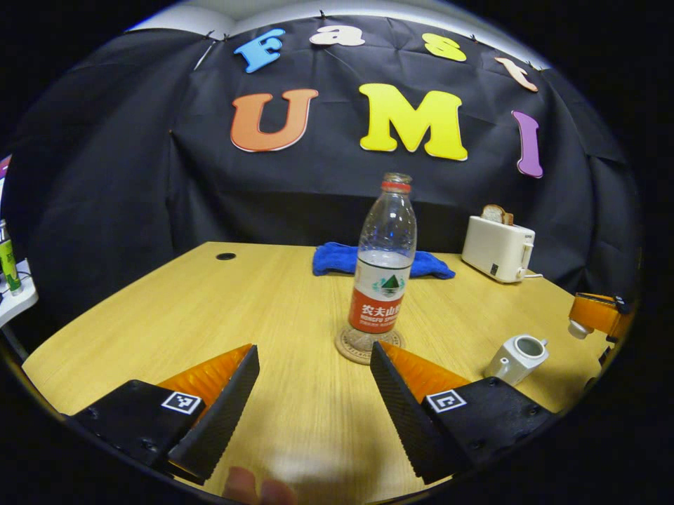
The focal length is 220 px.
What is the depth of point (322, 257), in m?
0.491
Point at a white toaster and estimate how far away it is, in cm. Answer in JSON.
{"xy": [496, 253], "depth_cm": 38.1}
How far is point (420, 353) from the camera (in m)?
0.208
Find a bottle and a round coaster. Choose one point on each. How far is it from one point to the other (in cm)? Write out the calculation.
Bottle: pixel (387, 244), depth ≈ 18.0 cm
Round coaster: pixel (349, 351), depth ≈ 21.5 cm
Gap in the image plane ≈ 12.7 cm
Depth gap = 21.5 - 18.0 = 3.5 cm
Straight-line distance = sqrt(gap in the image plane^2 + depth gap^2) = sqrt(12.7^2 + 3.5^2) = 13.2 cm
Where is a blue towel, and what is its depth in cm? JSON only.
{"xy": [334, 254], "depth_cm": 49.9}
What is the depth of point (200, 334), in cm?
22.6
